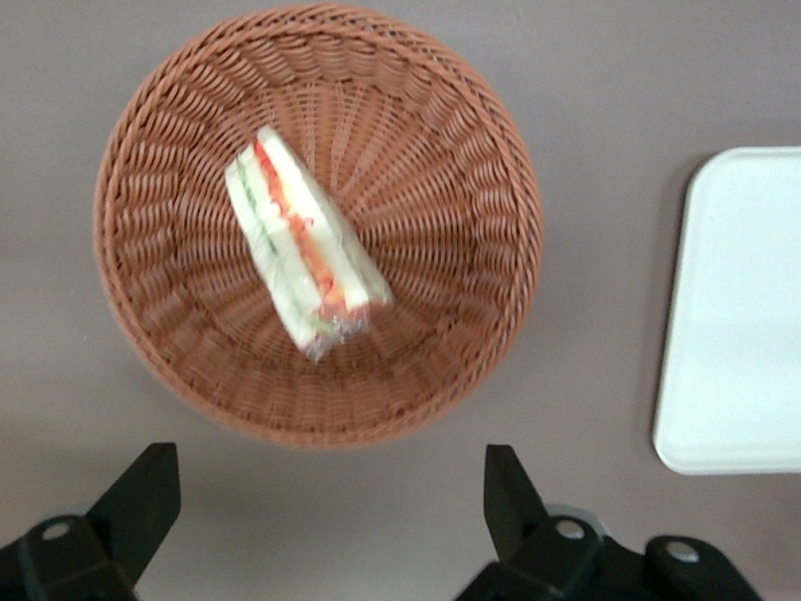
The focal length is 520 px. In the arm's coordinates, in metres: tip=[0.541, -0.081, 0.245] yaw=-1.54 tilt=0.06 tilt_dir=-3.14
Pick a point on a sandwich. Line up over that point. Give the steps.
Sandwich: at (301, 254)
Going straight down, the gripper lands at: (350, 333)
Error right in the image ~ -0.027 m
Error up in the image ~ 0.040 m
Image right, in the arm's axes = (cos(yaw), sin(yaw)) = (cos(-1.54), sin(-1.54)) = (0.031, -1.000)
Image up, in the arm's axes = (-sin(yaw), cos(yaw)) = (1.000, 0.031)
Move = error right * image right + error up * image up = -0.027 * (0.031, -1.000) + 0.040 * (1.000, 0.031) = (0.039, 0.028) m
New position = tip + move = (0.541, -0.081) + (0.039, 0.028) = (0.580, -0.053) m
Distance to move = sqrt(0.039**2 + 0.028**2) = 0.048 m
Lined up to begin with (within 0.02 m)? 0.048 >= 0.02, so no
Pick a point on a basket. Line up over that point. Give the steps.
Basket: at (480, 157)
Going straight down, the gripper lands at: (350, 333)
Error right in the image ~ 0.085 m
Error up in the image ~ 0.091 m
Image right, in the arm's axes = (cos(yaw), sin(yaw)) = (cos(-1.54), sin(-1.54)) = (0.031, -1.000)
Image up, in the arm's axes = (-sin(yaw), cos(yaw)) = (1.000, 0.031)
Move = error right * image right + error up * image up = 0.085 * (0.031, -1.000) + 0.091 * (1.000, 0.031) = (0.094, -0.082) m
New position = tip + move = (0.541, -0.081) + (0.094, -0.082) = (0.635, -0.163) m
Distance to move = sqrt(0.094**2 + (-0.082)**2) = 0.125 m
Lined up to begin with (within 0.02 m)? 0.125 >= 0.02, so no
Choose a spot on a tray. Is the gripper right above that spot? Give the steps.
Tray: at (734, 319)
Going straight down, the gripper lands at: (350, 333)
Error right in the image ~ 0.299 m
Error up in the image ~ -0.035 m (measured parallel to the ground, though from here the point appears above the landing spot)
Image right, in the arm's axes = (cos(yaw), sin(yaw)) = (cos(-1.54), sin(-1.54)) = (0.031, -1.000)
Image up, in the arm's axes = (-sin(yaw), cos(yaw)) = (1.000, 0.031)
Move = error right * image right + error up * image up = 0.299 * (0.031, -1.000) + (-0.035) * (1.000, 0.031) = (-0.026, -0.300) m
New position = tip + move = (0.541, -0.081) + (-0.026, -0.300) = (0.515, -0.381) m
Distance to move = sqrt((-0.026)**2 + (-0.300)**2) = 0.301 m
Lined up (within 0.02 m)? 0.301 >= 0.02, so no
